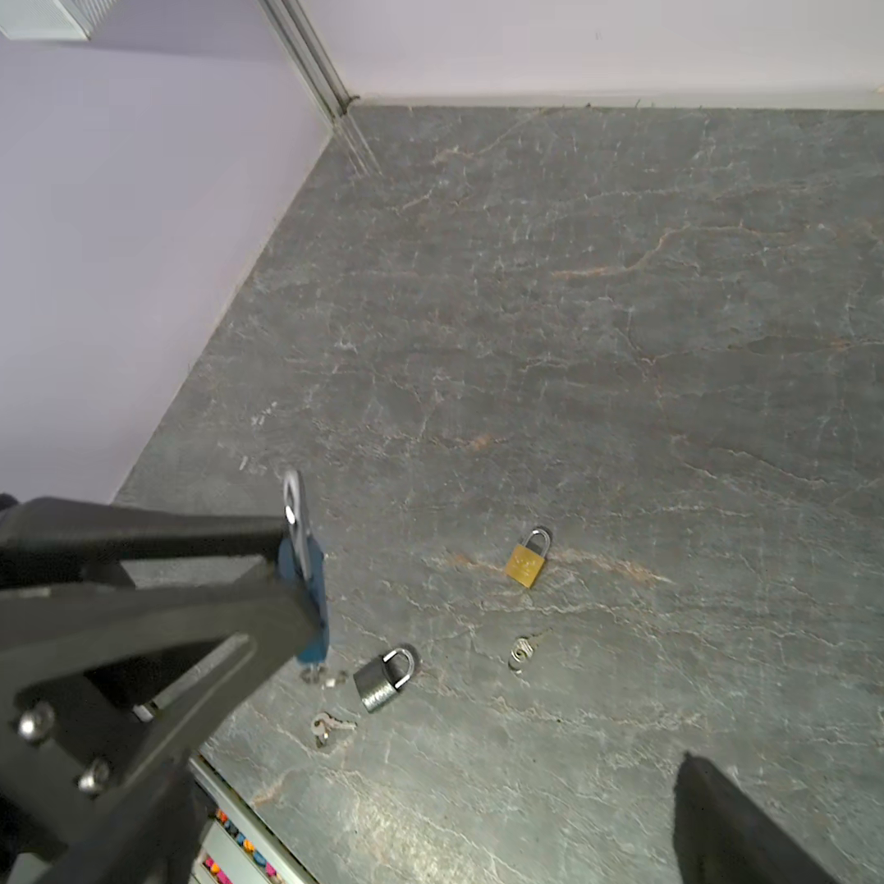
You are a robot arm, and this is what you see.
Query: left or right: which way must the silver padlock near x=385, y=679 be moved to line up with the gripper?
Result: right
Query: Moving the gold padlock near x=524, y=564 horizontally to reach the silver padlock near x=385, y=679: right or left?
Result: left
